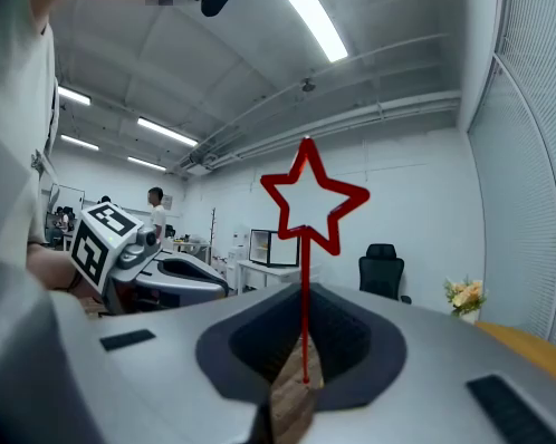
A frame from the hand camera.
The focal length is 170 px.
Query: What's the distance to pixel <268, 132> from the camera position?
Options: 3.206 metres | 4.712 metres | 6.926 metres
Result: 3.206 metres
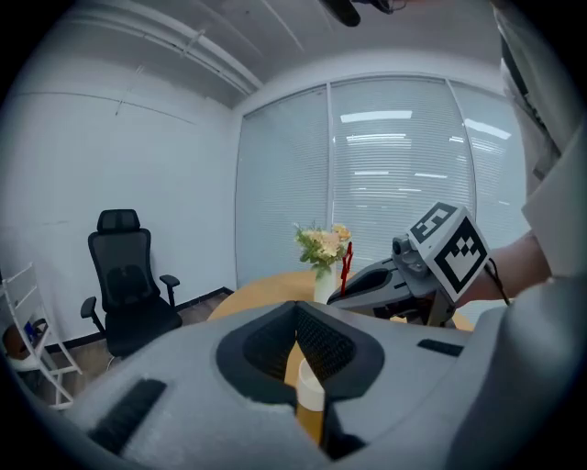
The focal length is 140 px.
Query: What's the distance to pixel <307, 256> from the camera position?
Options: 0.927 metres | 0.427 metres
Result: 0.427 metres
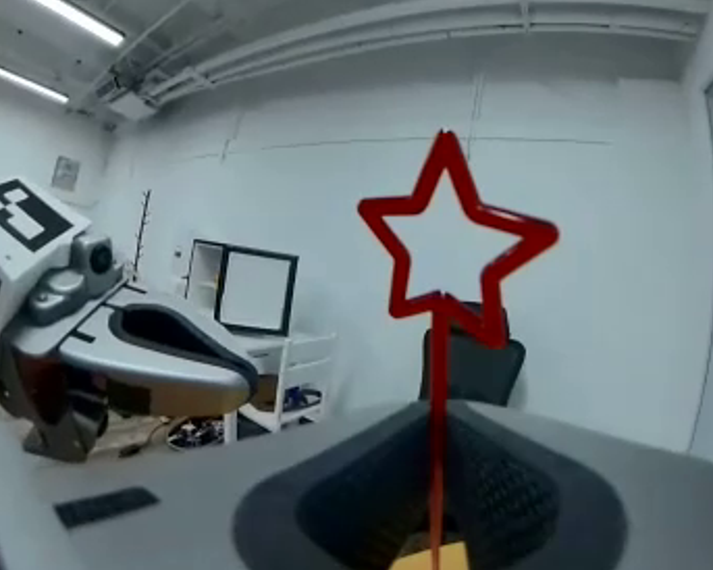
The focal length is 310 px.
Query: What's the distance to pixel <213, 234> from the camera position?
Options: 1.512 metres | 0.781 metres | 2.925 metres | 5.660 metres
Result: 2.925 metres
